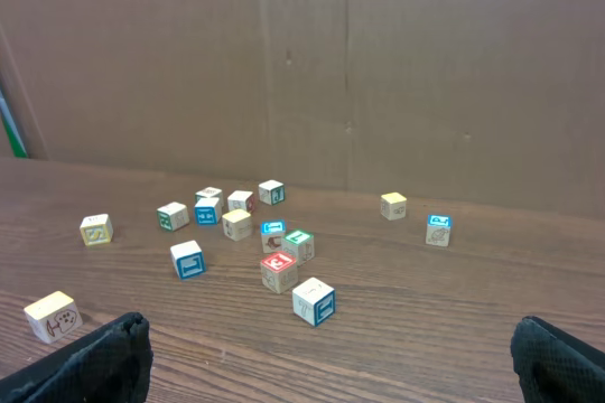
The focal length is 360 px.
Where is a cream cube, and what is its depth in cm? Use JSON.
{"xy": [98, 230], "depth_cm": 49.0}
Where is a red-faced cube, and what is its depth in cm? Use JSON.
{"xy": [279, 268], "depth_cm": 39.2}
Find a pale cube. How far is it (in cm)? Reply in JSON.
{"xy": [187, 255], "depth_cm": 41.7}
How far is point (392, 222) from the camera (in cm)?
54.4
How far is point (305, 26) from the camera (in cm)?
56.8
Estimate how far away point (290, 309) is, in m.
0.376
